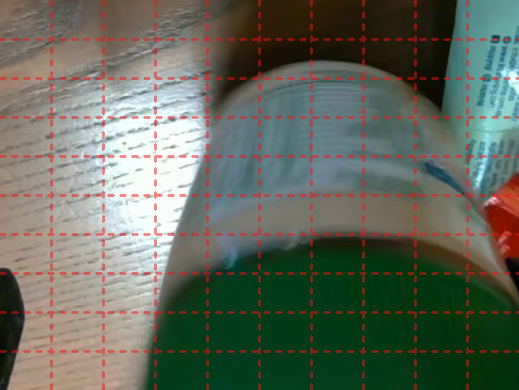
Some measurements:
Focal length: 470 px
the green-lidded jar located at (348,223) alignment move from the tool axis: Right: 1.5 cm and up: 2.9 cm.
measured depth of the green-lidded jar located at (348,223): 7.2 cm.
